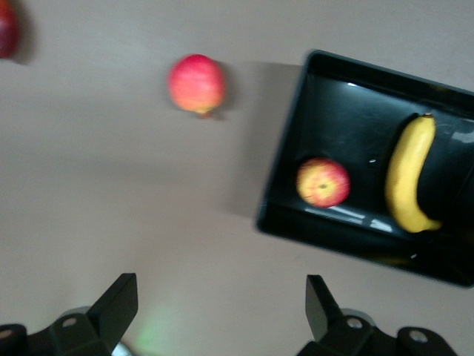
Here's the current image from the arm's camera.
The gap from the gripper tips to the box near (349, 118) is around 36 centimeters.
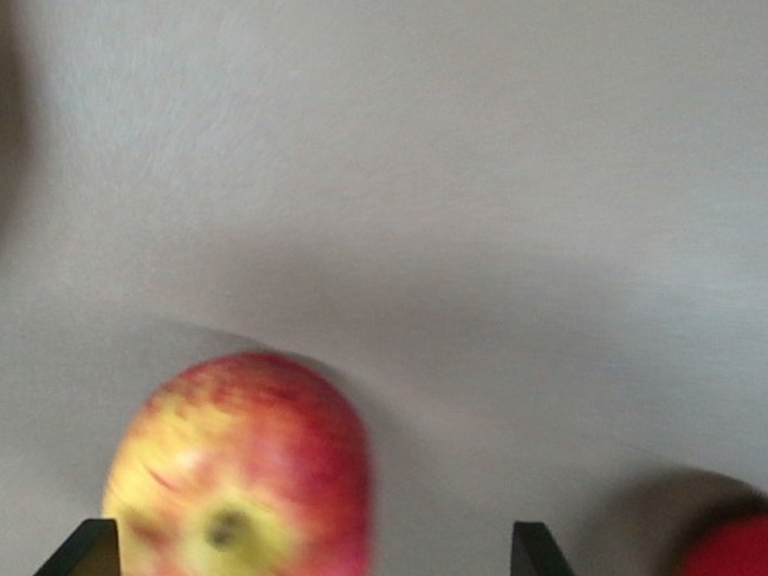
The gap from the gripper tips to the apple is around 3 centimeters.
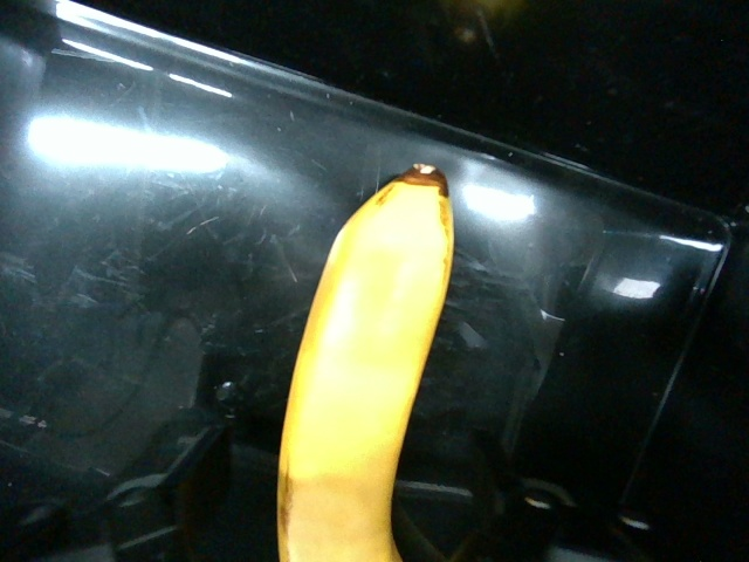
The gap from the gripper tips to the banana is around 7 centimeters.
